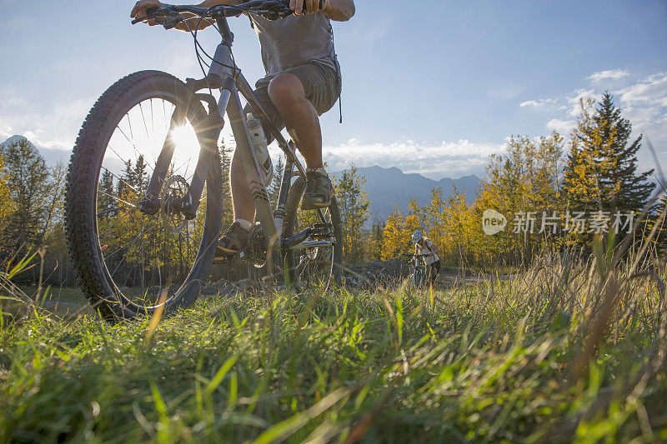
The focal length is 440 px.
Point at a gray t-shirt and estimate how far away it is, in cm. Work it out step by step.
Position in the image: (294, 42)
Edge pixels: (259, 40), (333, 42)
Apparent span = √((333 − 259)² + (42 − 40)²) = 74 px
Physical span ≈ 31.4 cm
Depth = focal length × physical span / apparent span = 440 × 31.4 / 74 = 186.7 cm
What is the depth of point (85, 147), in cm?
110.8
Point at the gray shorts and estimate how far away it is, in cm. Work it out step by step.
Position in the image: (313, 88)
Edge pixels: (243, 110), (337, 79)
Apparent span = √((337 − 243)² + (110 − 79)²) = 99 px
Physical span ≈ 41.6 cm
Depth = focal length × physical span / apparent span = 440 × 41.6 / 99 = 184.9 cm
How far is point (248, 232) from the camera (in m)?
1.658
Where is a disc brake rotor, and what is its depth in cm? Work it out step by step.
Position in the image: (174, 202)
Edge pixels: (173, 232), (175, 176)
Apparent span = √((175 − 173)² + (232 − 176)²) = 56 px
Physical span ≈ 17.1 cm
Depth = focal length × physical span / apparent span = 440 × 17.1 / 56 = 134.4 cm
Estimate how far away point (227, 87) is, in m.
1.492
